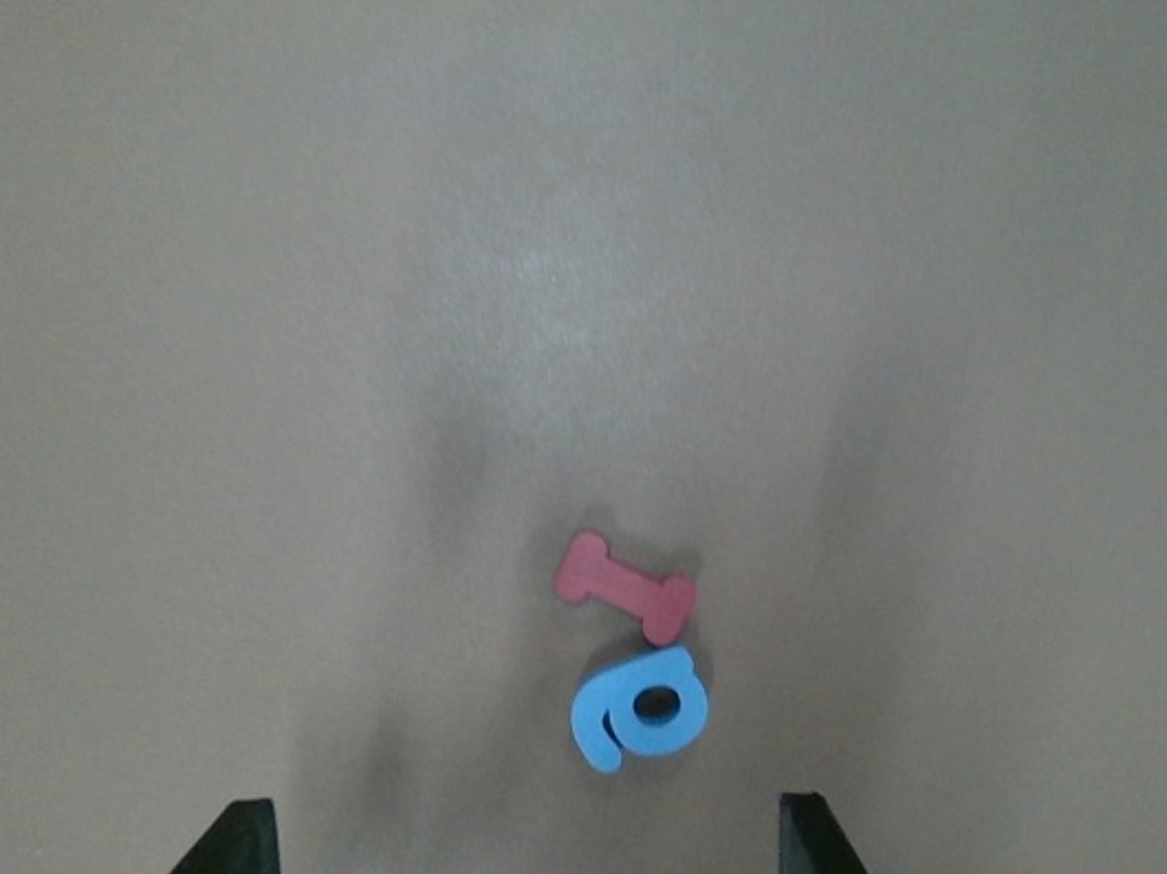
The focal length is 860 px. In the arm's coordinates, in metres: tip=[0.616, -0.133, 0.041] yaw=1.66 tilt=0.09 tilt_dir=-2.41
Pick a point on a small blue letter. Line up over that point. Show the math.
Small blue letter: pixel (641, 709)
Spot straight below the gripper: (551, 731)
Gap right in the picture: about 0.022 m
Gap up in the picture: about 0.006 m
Picture right, in the arm's axes = (cos(yaw), sin(yaw)) = (cos(1.66), sin(1.66)) = (-0.089, 0.996)
Picture up, in the arm's axes = (-sin(yaw), cos(yaw)) = (-0.996, -0.089)
Move = gap right * picture right + gap up * picture up = 0.022 * (-0.089, 0.996) + 0.006 * (-0.996, -0.089) = (-0.008, 0.021) m
Goal = tip + move = (0.616, -0.133) + (-0.008, 0.021) = (0.608, -0.112) m
Distance to move = sqrt((-0.008)^2 + 0.021^2) = 0.022 m
Already lined up (within 0.02 m)? 0.022 >= 0.02, so no
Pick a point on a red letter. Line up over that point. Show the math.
Red letter: pixel (624, 584)
Spot straight below the gripper: (551, 731)
Gap right in the picture: about 0.018 m
Gap up in the picture: about 0.039 m
Picture right, in the arm's axes = (cos(yaw), sin(yaw)) = (cos(1.66), sin(1.66)) = (-0.089, 0.996)
Picture up, in the arm's axes = (-sin(yaw), cos(yaw)) = (-0.996, -0.089)
Move = gap right * picture right + gap up * picture up = 0.018 * (-0.089, 0.996) + 0.039 * (-0.996, -0.089) = (-0.040, 0.014) m
Goal = tip + move = (0.616, -0.133) + (-0.040, 0.014) = (0.576, -0.119) m
Distance to move = sqrt((-0.040)^2 + 0.014^2) = 0.042 m
Already lined up (within 0.02 m)? 0.042 >= 0.02, so no
